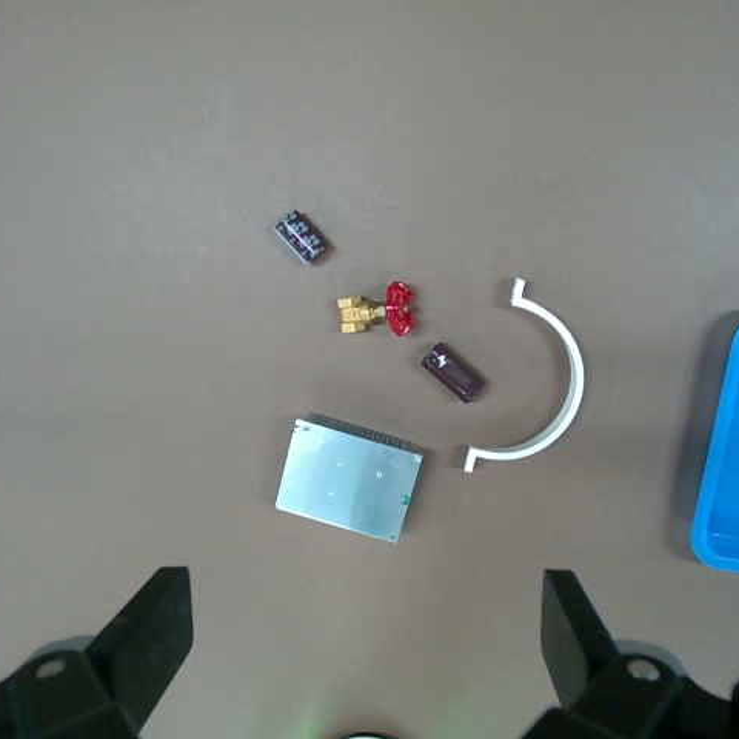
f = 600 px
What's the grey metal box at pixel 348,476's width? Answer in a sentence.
The grey metal box at pixel 348,476 is approximately 13.0 centimetres in width.

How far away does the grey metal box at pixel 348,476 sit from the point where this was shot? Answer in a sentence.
The z-distance from the camera to the grey metal box at pixel 348,476 is 59.5 centimetres.

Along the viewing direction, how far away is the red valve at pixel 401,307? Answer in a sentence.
The red valve at pixel 401,307 sits 55.9 centimetres from the camera.

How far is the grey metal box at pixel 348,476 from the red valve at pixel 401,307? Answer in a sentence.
A string stretched from the grey metal box at pixel 348,476 to the red valve at pixel 401,307 would measure 17.6 centimetres.

